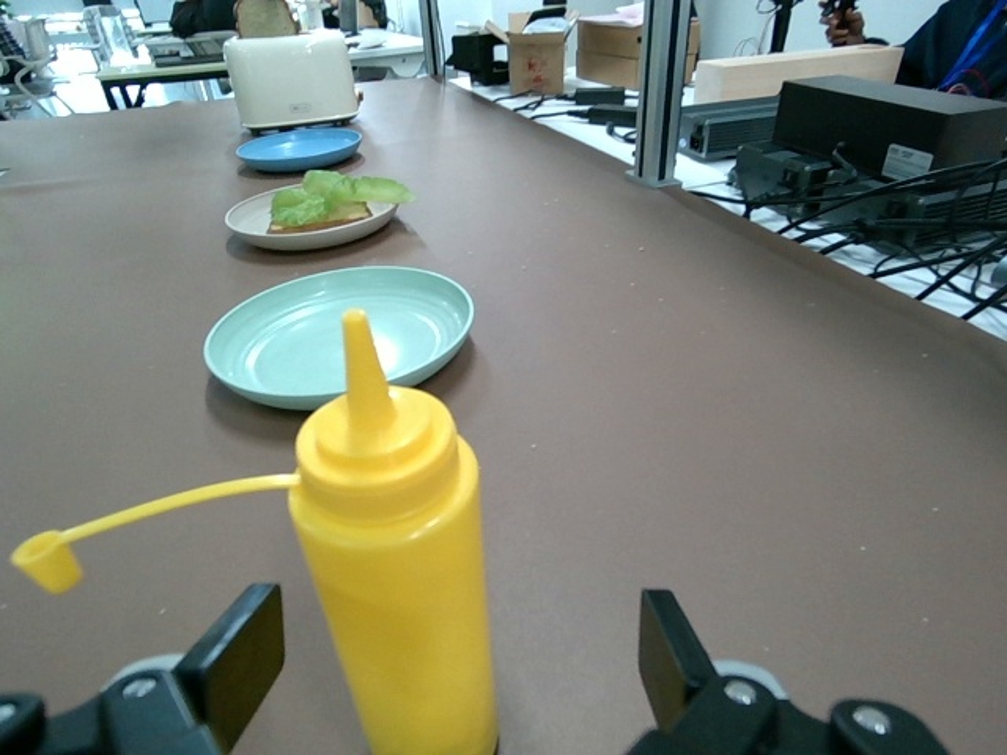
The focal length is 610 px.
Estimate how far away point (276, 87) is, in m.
1.139
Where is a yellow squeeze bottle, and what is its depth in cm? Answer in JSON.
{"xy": [386, 494], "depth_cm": 13.3}
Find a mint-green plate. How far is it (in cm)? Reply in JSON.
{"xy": [274, 349], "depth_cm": 46.7}
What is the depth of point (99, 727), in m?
0.097
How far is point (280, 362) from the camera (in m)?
0.451
